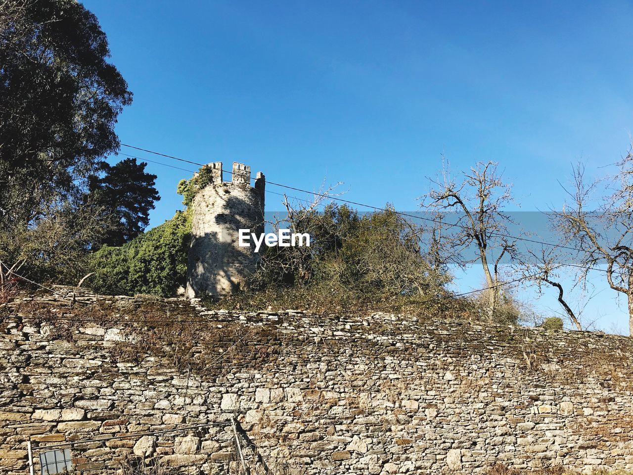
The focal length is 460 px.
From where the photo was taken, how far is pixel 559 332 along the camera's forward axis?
1213 cm

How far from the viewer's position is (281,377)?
9297mm

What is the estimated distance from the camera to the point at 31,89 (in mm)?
14688

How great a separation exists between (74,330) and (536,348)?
1064 centimetres

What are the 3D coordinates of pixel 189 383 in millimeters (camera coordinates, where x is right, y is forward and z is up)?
(-2436, 8711, -2796)

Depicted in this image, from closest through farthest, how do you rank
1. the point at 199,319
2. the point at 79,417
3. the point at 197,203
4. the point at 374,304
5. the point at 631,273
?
the point at 79,417 → the point at 199,319 → the point at 374,304 → the point at 631,273 → the point at 197,203

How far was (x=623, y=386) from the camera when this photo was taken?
1180 cm

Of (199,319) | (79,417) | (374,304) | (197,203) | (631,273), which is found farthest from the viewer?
(197,203)

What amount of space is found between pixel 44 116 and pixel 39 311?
9.14 metres

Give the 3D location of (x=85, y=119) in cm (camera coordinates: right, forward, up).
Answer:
(-843, 1659, 428)

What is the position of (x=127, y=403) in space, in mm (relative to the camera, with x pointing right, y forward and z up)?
(-3428, 8273, -3015)

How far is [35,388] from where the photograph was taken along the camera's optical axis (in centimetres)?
794

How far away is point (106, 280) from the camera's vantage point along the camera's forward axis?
49.2ft

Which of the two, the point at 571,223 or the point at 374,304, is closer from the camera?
the point at 374,304

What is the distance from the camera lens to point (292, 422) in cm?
907

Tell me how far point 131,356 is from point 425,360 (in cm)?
631

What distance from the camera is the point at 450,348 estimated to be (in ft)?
35.4

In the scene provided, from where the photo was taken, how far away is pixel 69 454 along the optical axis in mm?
7645

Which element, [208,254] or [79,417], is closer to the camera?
[79,417]

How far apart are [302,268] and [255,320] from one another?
694 centimetres

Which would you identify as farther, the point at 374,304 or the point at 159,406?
the point at 374,304

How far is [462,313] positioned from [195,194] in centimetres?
1184

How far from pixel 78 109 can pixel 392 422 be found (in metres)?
14.8
